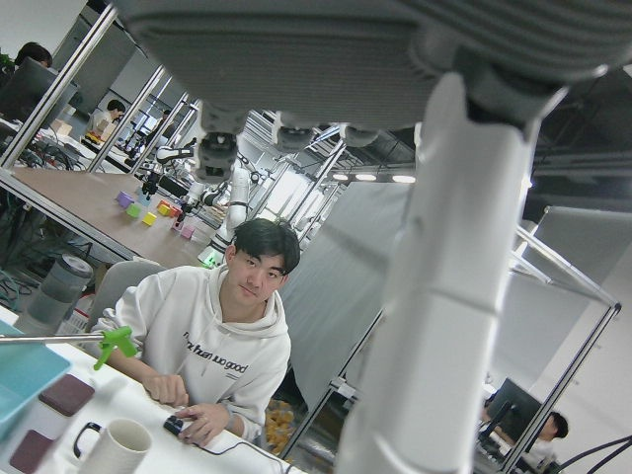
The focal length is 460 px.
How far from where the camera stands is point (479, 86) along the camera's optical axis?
0.218 ft

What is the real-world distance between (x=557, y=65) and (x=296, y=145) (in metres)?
0.134

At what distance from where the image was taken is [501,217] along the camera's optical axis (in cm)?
6.6

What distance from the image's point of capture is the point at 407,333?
0.066 m

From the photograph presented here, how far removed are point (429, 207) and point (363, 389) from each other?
0.029 meters

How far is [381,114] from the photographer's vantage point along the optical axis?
0.092m

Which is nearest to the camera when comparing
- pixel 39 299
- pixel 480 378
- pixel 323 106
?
pixel 480 378

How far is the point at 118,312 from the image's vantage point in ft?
3.968

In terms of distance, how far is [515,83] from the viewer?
65mm

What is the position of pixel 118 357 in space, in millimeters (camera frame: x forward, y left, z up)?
(1066, 466, -287)

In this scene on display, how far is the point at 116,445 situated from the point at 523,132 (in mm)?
745

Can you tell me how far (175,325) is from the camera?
1.185 metres

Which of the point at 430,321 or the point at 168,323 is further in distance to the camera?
the point at 168,323

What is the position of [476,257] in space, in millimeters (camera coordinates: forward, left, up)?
(65, -23, -3)

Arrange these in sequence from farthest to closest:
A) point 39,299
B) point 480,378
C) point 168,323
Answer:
1. point 168,323
2. point 39,299
3. point 480,378

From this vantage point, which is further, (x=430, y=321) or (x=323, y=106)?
(x=323, y=106)

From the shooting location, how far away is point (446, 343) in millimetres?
64

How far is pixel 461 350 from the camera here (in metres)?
0.064

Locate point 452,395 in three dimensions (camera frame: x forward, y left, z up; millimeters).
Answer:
(63, -19, -22)

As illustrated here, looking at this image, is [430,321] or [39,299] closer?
[430,321]

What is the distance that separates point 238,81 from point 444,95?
3.8 centimetres

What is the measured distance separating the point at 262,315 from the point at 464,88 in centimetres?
119.4
